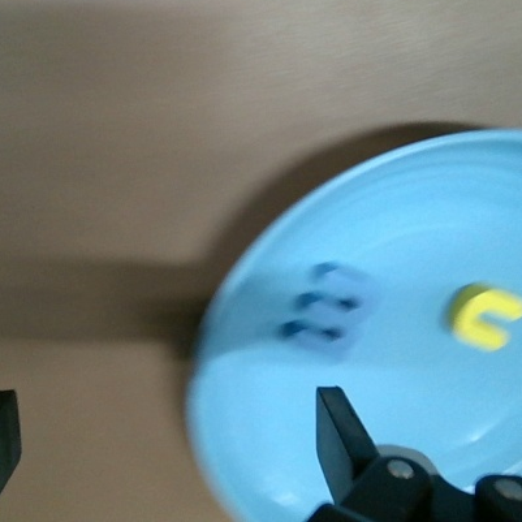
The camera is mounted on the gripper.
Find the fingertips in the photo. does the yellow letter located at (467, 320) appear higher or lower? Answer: higher
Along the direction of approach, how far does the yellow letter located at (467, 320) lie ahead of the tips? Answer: 3.2 cm
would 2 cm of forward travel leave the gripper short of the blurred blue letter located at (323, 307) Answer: yes
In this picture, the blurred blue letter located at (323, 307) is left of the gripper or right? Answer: right
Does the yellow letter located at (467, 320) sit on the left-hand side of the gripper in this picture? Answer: no
